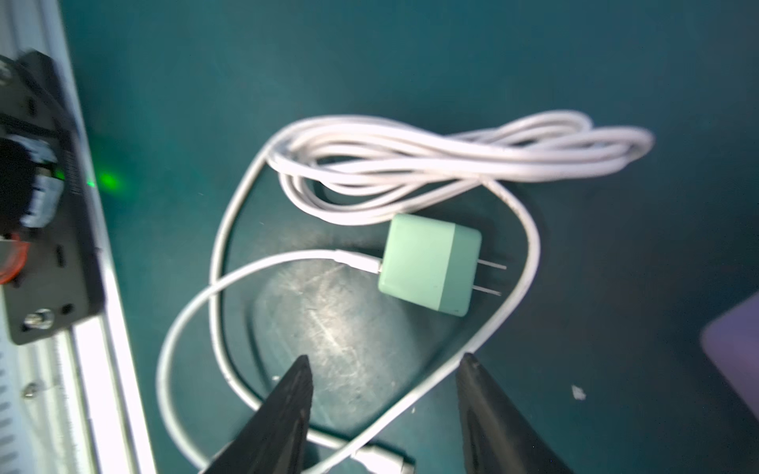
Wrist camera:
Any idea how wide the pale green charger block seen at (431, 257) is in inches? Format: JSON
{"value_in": 1.8}

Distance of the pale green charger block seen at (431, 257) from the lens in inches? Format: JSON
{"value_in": 5.2}

